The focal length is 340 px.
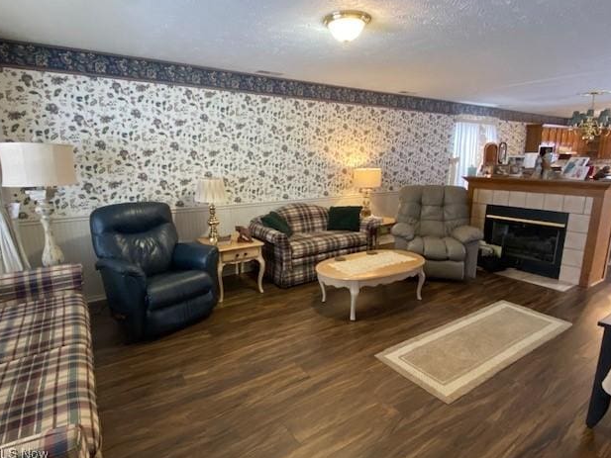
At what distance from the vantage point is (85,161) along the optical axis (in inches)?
132

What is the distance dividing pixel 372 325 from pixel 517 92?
15.1 ft

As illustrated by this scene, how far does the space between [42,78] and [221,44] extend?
1669 mm

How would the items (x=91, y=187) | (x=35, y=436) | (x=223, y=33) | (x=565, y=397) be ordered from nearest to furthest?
1. (x=35, y=436)
2. (x=565, y=397)
3. (x=223, y=33)
4. (x=91, y=187)

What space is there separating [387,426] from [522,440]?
701 mm

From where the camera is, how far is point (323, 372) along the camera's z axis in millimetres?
2404

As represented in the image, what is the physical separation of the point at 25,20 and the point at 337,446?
3532 millimetres

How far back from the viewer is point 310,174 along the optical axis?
191 inches

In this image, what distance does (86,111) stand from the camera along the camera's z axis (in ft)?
10.8

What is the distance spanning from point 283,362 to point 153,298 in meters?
1.15

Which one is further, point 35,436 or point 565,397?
point 565,397

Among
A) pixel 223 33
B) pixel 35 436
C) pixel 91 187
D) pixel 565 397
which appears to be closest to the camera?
pixel 35 436

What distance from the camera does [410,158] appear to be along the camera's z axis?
5.97 m

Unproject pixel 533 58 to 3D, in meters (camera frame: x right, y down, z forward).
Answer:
(2.30, -1.72, 3.45)

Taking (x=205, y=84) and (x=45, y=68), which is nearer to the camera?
(x=45, y=68)

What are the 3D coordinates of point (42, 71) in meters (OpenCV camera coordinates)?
(-2.38, -1.42, 3.05)

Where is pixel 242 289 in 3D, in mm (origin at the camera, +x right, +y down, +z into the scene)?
(-732, 697, 3922)

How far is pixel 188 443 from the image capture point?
5.95 ft

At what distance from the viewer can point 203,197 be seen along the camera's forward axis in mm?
3518

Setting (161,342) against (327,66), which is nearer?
(161,342)

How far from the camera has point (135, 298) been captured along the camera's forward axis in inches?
105

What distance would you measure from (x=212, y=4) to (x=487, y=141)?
6.55 meters

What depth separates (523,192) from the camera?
4381 mm
